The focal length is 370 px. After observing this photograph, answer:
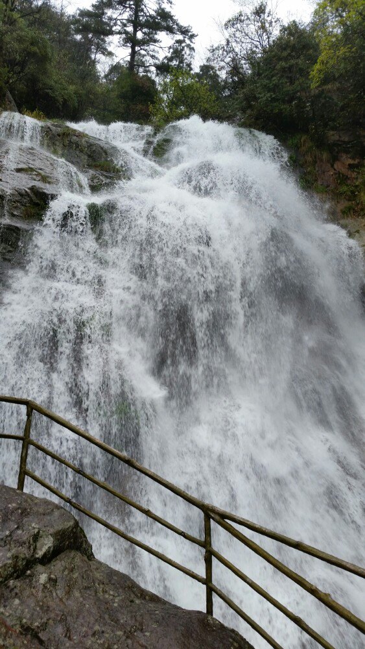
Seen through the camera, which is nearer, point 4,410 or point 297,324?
point 4,410

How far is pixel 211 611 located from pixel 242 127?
51.7 feet

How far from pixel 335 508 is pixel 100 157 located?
1090 cm

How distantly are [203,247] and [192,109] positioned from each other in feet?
39.2

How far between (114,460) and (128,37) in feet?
79.4

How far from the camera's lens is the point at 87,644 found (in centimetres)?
184

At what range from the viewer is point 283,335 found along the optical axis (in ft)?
26.5

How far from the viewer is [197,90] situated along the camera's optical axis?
16953mm

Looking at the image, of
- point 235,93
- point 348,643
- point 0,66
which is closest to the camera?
point 348,643

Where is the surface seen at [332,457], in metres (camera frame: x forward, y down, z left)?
(6.07, 2.20, -2.50)

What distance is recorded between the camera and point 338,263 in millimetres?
10195

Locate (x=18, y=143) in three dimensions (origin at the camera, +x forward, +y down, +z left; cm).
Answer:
(961, -476, 431)

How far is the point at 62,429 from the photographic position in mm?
5402

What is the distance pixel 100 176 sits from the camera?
10.3m

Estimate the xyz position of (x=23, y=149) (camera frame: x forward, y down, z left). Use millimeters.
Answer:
(9297, -4444, 4056)

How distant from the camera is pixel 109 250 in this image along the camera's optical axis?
7.97 metres

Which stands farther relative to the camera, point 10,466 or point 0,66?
point 0,66

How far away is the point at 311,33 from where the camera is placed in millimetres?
13938

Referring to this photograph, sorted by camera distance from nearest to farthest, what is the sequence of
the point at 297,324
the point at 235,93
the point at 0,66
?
the point at 297,324 < the point at 0,66 < the point at 235,93

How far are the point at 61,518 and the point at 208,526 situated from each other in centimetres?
103

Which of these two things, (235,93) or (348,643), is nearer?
(348,643)

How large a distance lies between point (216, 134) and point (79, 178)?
7066 mm

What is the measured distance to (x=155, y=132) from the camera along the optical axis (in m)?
14.7
